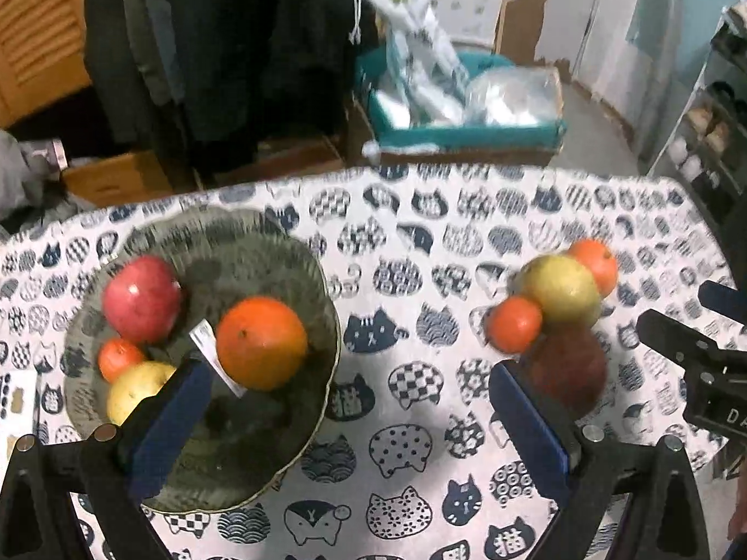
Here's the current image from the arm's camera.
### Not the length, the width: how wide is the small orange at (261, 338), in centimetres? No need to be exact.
6 centimetres

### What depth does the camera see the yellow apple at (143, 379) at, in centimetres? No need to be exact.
18 centimetres

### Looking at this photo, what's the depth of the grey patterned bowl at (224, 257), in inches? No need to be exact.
12 inches

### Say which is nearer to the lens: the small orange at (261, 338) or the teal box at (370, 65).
the small orange

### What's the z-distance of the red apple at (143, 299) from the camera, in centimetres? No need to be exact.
22 centimetres

